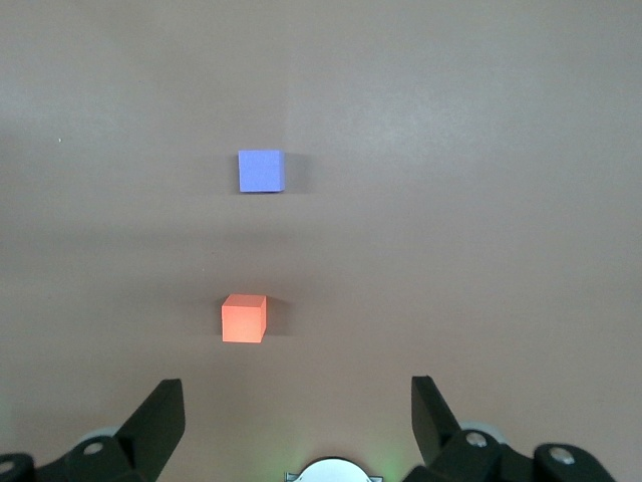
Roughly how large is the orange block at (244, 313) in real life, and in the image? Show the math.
Real size ≈ 7.8 cm
Edge pixels: (244, 294), (244, 341)
Size in pixels = 341 - 294 = 47 px
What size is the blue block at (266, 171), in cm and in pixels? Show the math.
Real size ≈ 6.6 cm
Edge pixels: (239, 171), (284, 171)
Size in pixels = 284 - 239 = 45 px
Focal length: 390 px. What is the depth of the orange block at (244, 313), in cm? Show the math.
Distance = focal length * real size / size in pixels = 390 * 7.8 / 47 = 64.7 cm
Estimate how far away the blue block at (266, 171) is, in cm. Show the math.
Distance = focal length * real size / size in pixels = 390 * 6.6 / 45 = 57.2 cm
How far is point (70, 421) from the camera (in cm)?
73.2
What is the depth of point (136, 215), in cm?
64.8
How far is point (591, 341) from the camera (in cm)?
66.7
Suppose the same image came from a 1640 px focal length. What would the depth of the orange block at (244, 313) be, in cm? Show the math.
Distance = focal length * real size / size in pixels = 1640 * 7.8 / 47 = 272.2 cm
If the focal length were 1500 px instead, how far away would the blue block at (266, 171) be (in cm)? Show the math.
Distance = focal length * real size / size in pixels = 1500 * 6.6 / 45 = 220.0 cm
